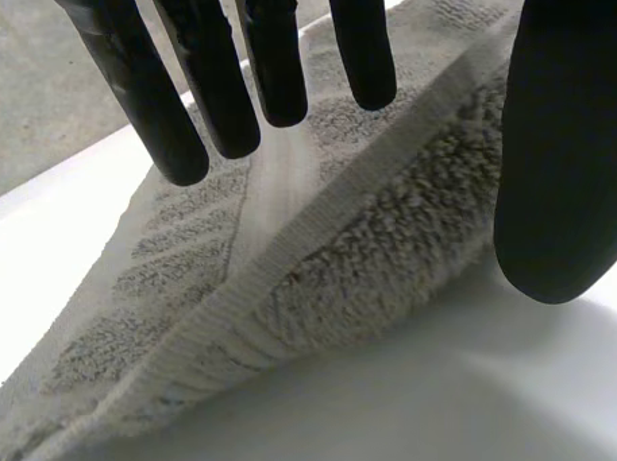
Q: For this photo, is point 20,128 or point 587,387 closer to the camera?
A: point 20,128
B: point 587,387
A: B
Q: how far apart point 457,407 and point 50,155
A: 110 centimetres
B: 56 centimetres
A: B
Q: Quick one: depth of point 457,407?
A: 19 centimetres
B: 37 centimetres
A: A
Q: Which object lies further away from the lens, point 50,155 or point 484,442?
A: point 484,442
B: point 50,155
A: B
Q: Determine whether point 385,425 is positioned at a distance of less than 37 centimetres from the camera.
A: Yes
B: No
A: A
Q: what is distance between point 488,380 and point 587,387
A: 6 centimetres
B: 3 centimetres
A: B
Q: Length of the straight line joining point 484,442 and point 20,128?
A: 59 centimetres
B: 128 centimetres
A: A
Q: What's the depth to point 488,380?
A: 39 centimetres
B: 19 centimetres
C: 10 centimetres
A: B
